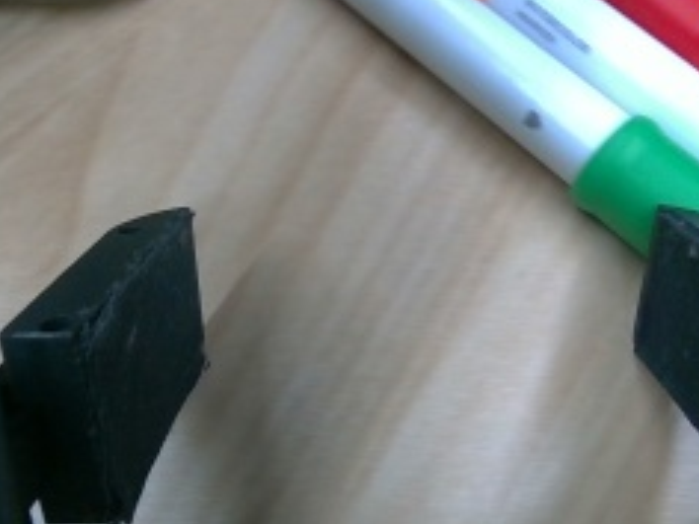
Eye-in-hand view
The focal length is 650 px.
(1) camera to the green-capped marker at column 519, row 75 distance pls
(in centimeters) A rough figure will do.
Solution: 11 centimeters
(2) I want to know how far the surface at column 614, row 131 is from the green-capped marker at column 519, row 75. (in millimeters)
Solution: 19 millimeters
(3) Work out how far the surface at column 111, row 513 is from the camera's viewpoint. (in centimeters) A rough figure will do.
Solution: 7 centimeters
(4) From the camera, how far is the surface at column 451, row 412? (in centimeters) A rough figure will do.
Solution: 10 centimeters
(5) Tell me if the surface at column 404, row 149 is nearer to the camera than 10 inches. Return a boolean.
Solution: true
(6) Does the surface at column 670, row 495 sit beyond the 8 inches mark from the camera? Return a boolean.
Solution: false
